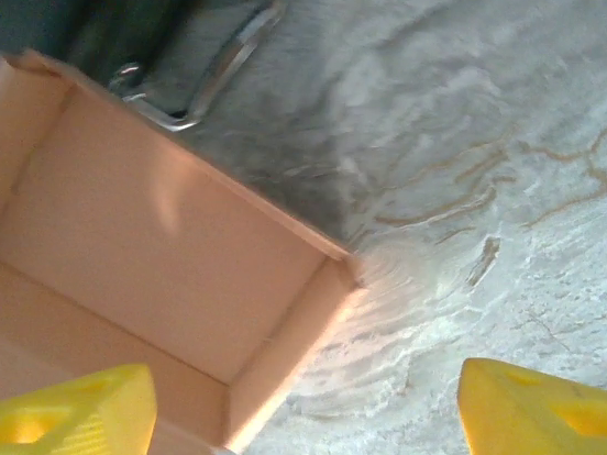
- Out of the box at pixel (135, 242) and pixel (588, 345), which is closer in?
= pixel (588, 345)
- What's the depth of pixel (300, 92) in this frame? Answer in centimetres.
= 19.9
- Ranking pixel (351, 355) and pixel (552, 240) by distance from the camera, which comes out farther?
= pixel (351, 355)
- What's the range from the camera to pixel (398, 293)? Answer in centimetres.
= 20.4
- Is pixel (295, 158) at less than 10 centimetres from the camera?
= No
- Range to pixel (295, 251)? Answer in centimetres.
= 20.9
